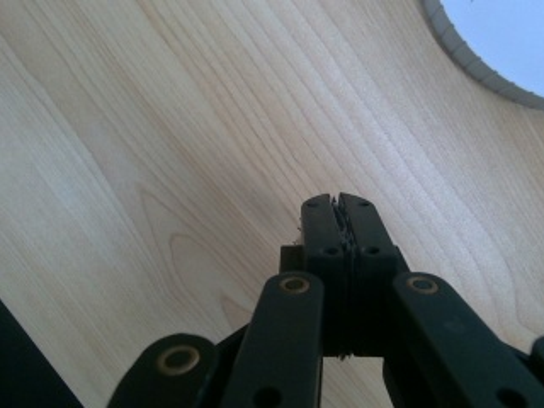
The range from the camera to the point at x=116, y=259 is 8.1 in.
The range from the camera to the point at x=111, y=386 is 8.3 in.
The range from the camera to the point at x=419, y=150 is 7.3 in.
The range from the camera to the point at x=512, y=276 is 7.3 in.
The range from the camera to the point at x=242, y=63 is 7.5 in.
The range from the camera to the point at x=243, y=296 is 7.9 in.
